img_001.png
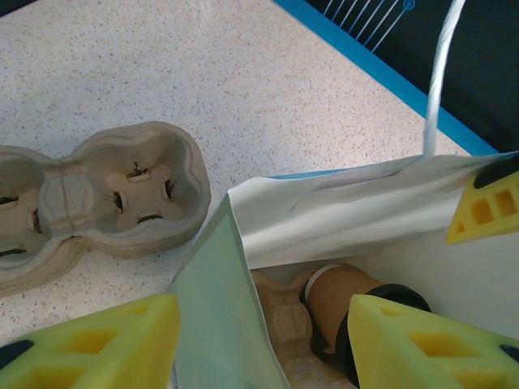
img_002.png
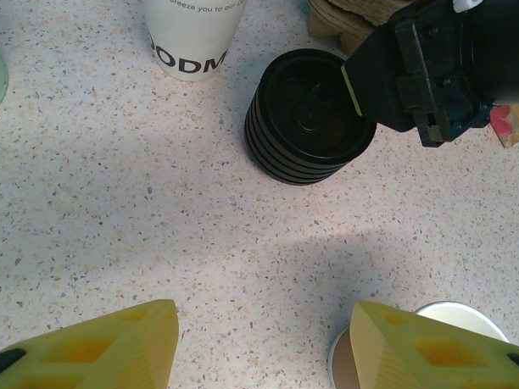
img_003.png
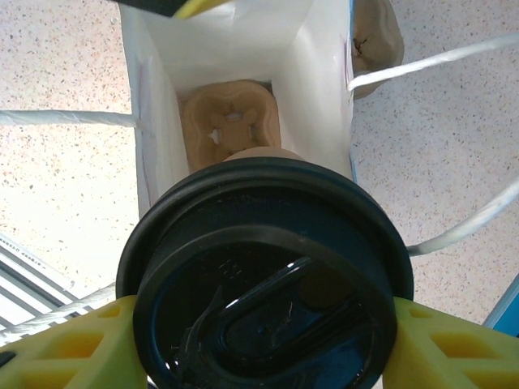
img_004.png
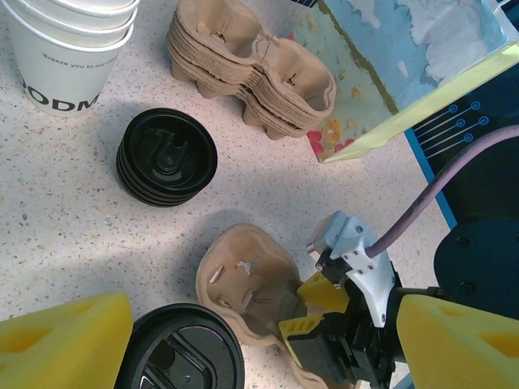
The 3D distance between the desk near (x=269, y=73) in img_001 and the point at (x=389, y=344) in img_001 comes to forty-six centimetres.
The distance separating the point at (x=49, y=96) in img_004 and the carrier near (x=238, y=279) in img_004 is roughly twenty-five centimetres.
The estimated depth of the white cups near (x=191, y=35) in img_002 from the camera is twenty-three centimetres.
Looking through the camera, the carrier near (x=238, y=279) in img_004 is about thirty-four centimetres away.
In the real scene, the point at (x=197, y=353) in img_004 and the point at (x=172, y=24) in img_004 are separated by thirty-two centimetres, point to point.
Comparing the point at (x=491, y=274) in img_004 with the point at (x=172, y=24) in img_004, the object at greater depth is the point at (x=172, y=24) in img_004.
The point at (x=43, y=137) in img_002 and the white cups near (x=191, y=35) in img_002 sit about thirteen centimetres from each other.
